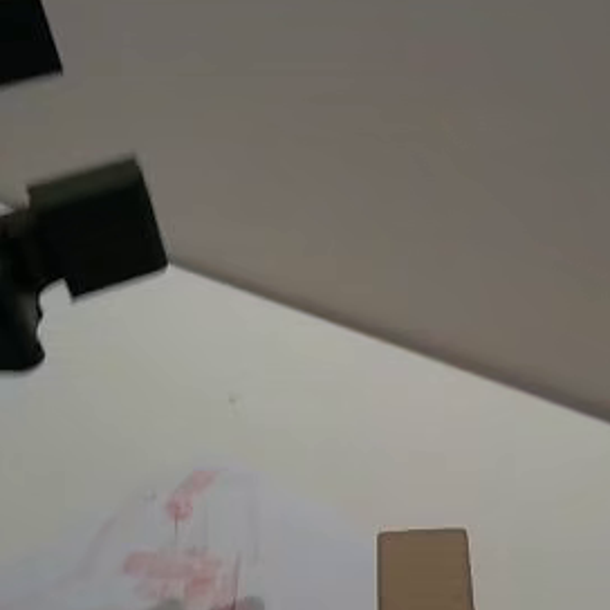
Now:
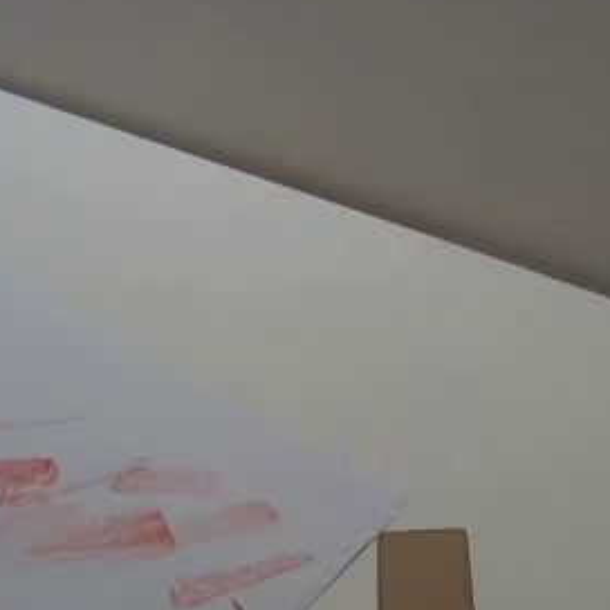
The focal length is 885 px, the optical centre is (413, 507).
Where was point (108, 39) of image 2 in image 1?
[421, 276]
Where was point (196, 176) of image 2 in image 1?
[508, 408]
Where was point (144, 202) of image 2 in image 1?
[464, 439]
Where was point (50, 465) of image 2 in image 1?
out of view
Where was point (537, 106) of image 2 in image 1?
out of view
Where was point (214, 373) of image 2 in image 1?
out of view
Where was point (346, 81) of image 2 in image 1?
out of view
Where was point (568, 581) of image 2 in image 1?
out of view
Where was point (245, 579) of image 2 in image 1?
out of view
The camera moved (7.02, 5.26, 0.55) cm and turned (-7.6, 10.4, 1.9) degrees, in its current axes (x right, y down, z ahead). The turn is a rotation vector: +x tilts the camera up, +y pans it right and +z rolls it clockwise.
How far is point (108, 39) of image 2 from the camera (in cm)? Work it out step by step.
In image 1: (421, 276)
Lens distortion: too large to triangulate
Depth ≈ 44.6 cm
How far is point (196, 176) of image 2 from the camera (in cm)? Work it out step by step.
In image 1: (508, 408)
Lens distortion: small
With the camera's turn undone = (508, 408) rotated by (7.6, -10.4, -1.9) degrees = (342, 286)
Shift in x = 342 - 196 = 146 px
Pixels from centre = 342 - 413 = -71 px
Depth = (focal length · move right - pixels from centre · move ahead) / shift = (885 · 7.02 - (-71) · 0.55) / 146 = (6212.7 - (-39.05)) / 146 = 6251.75 / 146 = 42.8 cm
